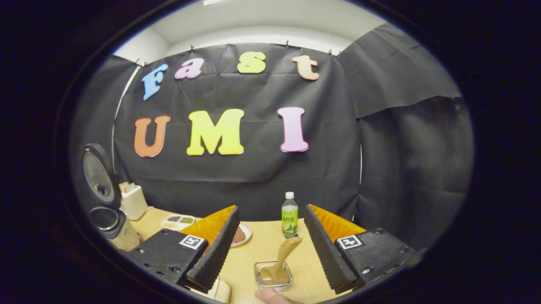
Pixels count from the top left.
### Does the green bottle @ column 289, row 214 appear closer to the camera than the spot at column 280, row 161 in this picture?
yep

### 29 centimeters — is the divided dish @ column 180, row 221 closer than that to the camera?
nope

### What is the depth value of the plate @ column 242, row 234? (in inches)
18 inches

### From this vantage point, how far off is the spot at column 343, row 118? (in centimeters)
76 centimeters

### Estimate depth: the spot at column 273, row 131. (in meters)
0.76 meters

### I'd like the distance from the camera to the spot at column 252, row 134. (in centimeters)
75 centimeters

